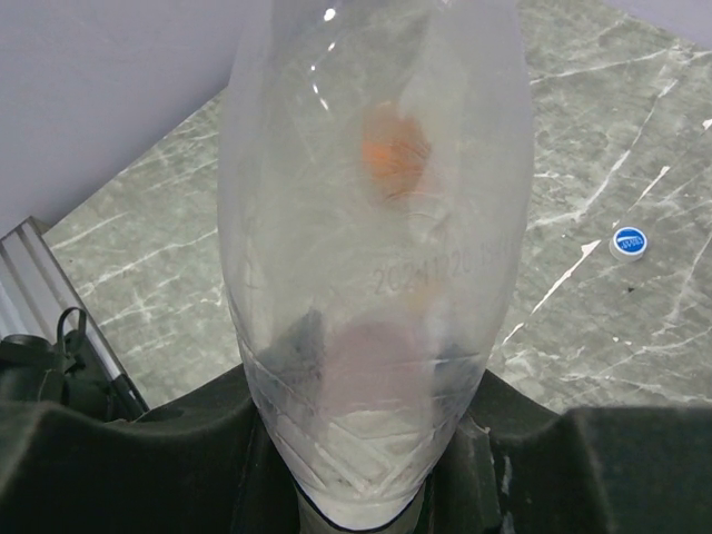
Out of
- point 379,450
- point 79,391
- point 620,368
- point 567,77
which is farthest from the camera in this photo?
point 567,77

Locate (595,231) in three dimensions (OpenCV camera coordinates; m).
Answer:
(0.236, -0.035, 0.459)

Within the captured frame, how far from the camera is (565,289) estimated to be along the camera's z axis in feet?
1.452

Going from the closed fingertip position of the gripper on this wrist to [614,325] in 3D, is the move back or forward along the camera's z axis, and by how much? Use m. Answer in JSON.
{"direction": "forward", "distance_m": 0.269}

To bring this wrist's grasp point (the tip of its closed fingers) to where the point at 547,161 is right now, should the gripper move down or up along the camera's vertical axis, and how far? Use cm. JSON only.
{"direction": "up", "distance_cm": 13.1}

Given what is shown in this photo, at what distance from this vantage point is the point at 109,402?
492 mm

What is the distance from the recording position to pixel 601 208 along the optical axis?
0.467m

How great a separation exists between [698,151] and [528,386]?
0.301 meters

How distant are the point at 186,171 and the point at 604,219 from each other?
1.623 feet

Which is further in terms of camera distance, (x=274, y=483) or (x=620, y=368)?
(x=620, y=368)

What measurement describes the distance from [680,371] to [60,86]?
0.702 metres

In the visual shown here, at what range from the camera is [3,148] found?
575mm

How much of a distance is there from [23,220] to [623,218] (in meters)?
0.718

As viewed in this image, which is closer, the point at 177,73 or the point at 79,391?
the point at 79,391

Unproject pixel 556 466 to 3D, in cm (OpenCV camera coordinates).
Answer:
(1.5, 1.5, 3.5)

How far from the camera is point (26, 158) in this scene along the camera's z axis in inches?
23.47

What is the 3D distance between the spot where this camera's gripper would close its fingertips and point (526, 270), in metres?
0.351

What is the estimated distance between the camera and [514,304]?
1.476 ft

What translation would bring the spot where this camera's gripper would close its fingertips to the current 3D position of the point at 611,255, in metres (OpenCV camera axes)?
(0.240, -0.029, 0.296)

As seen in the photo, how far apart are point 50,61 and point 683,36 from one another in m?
0.714

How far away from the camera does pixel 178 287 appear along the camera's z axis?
0.554 m

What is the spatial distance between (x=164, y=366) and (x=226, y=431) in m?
0.493

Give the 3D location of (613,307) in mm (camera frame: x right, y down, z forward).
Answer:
(236, 37, 425)

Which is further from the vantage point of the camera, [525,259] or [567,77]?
[567,77]

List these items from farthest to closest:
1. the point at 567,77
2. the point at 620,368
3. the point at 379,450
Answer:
the point at 567,77, the point at 620,368, the point at 379,450

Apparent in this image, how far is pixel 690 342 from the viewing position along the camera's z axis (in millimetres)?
397

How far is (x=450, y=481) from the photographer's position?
0.070 m
